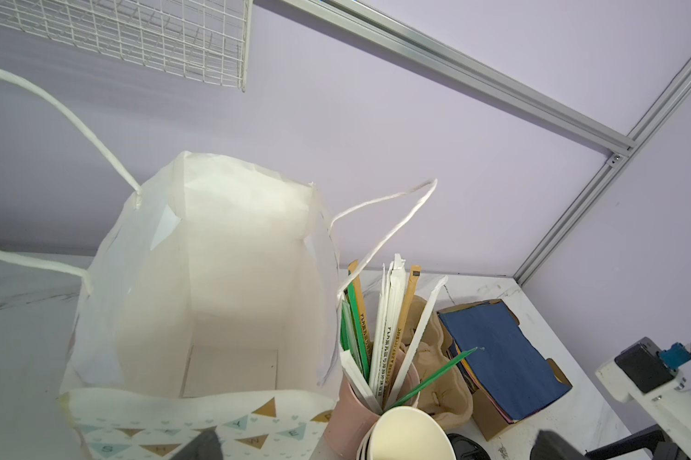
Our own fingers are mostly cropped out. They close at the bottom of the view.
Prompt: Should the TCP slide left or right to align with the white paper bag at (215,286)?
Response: left

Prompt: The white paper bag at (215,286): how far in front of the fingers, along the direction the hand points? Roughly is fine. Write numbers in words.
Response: twenty-five centimetres

